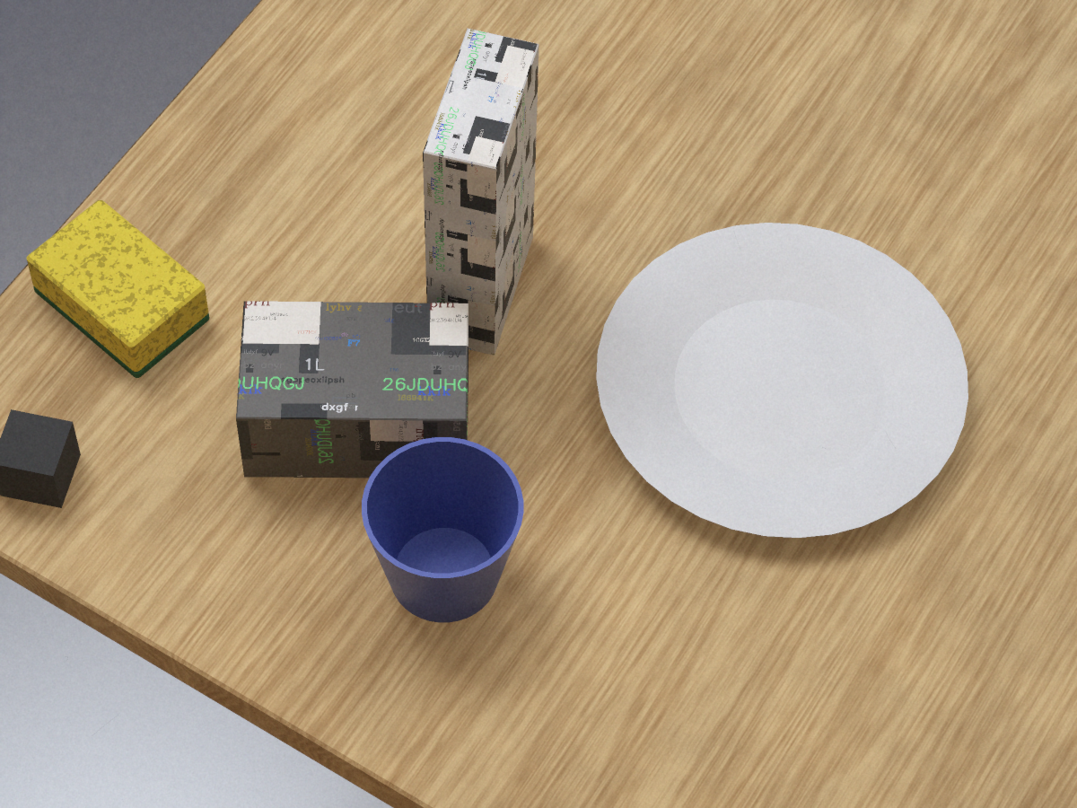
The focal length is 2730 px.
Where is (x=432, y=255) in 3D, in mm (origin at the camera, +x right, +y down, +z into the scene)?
(-61, -85, 1572)

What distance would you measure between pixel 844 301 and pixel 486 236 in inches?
9.78

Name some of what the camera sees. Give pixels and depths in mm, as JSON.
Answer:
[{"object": "box", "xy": [347, 383], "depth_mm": 1554}, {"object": "sponge", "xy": [118, 288], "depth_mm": 1621}]

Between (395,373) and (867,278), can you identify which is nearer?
(395,373)

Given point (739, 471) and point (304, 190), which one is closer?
point (739, 471)

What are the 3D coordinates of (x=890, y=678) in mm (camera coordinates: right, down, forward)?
(198, 154, 1538)

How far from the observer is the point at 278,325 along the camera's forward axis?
157.4cm

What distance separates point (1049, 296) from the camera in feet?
5.499

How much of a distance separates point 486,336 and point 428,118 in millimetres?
183

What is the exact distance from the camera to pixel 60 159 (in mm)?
2762

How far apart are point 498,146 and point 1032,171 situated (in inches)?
16.04

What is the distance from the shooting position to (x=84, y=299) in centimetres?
161.7

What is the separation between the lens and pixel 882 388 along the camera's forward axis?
5.361 ft

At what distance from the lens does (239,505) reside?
62.51 inches

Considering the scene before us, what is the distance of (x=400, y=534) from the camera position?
5.125 ft

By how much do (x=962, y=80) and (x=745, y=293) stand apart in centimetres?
22.6

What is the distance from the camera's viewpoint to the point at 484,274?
5.164ft
